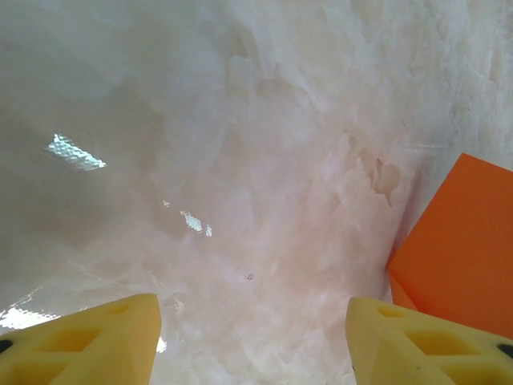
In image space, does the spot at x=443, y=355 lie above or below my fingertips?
Below
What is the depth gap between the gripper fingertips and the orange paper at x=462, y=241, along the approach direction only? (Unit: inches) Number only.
4.1
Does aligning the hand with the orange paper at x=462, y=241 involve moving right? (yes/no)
Yes
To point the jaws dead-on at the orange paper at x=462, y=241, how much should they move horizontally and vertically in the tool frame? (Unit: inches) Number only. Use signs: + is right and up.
[5.5, -1.8]
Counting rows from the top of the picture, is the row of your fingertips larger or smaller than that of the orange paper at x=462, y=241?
Larger
